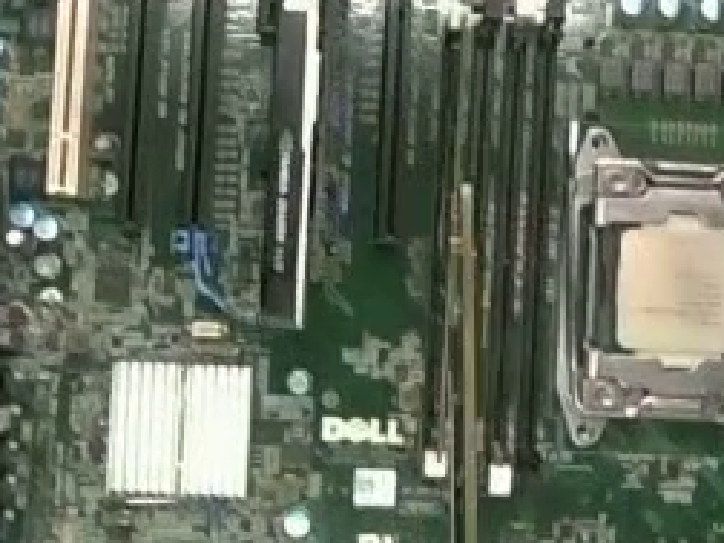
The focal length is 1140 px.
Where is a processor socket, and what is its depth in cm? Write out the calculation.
Position in the image: (679, 291)
Edges: (674, 419), (687, 164)
Size in pixels = √((687 − 674)² + (419 − 164)²) = 255 px
Real size ≈ 8.2 cm
Distance = focal length × real size ÷ size in pixels = 1140 × 8.2 ÷ 255 = 36.7 cm
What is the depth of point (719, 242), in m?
0.366
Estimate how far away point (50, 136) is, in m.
0.364
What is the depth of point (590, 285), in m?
0.366
